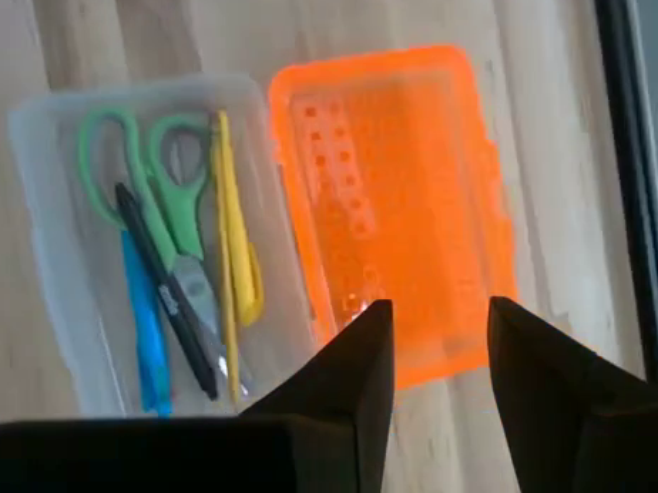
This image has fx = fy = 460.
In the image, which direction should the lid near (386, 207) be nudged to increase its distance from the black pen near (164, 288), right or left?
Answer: right
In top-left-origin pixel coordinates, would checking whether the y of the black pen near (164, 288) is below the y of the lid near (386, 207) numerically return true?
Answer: no
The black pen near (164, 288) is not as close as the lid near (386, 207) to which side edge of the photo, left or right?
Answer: right
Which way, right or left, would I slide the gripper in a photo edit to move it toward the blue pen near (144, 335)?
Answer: left
